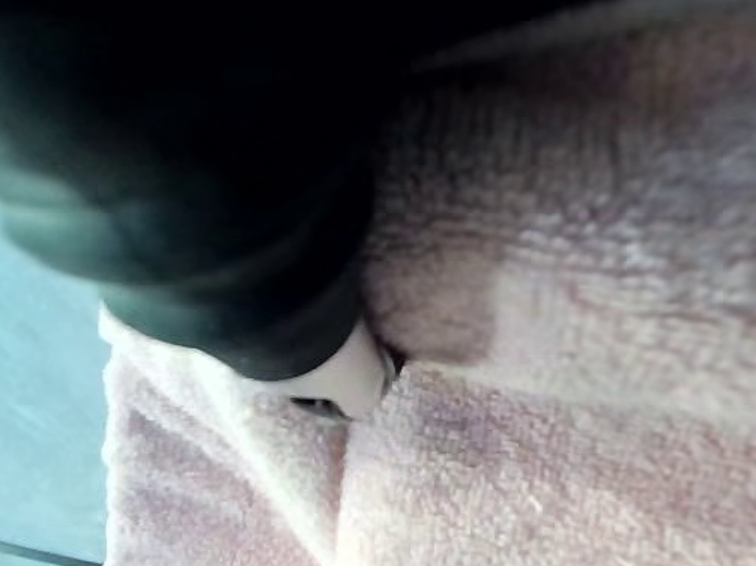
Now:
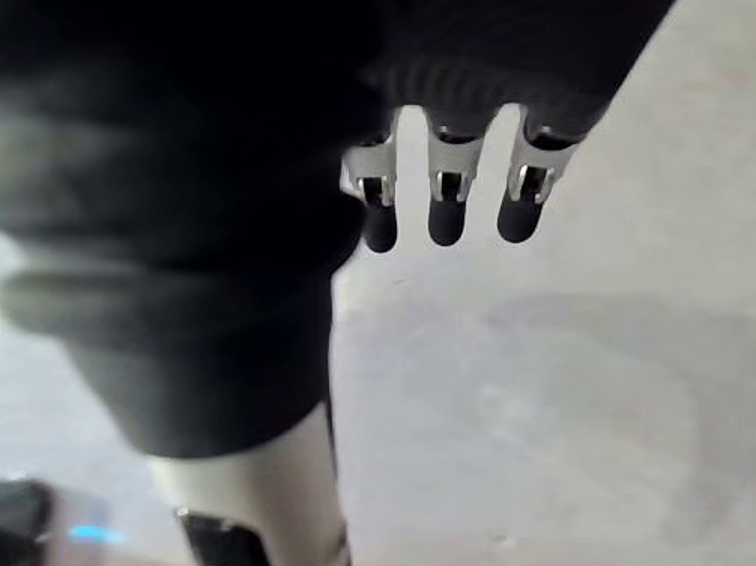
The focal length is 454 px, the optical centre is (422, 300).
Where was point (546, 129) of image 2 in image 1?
on the gripper
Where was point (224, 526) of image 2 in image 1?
on the gripper
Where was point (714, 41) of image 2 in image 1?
out of view
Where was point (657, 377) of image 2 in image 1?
out of view
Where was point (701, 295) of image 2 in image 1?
out of view
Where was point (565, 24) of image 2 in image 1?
on the gripper
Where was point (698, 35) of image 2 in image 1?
out of view
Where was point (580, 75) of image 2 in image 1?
on the gripper
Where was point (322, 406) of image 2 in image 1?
on the gripper
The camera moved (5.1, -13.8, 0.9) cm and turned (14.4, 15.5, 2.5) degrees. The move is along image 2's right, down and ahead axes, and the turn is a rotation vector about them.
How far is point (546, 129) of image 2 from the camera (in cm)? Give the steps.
In image 1: it moves with the camera, so can't triangulate
Depth ~ 11.3 cm
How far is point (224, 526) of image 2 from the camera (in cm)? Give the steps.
In image 1: it moves with the camera, so can't triangulate
Depth ~ 6.5 cm
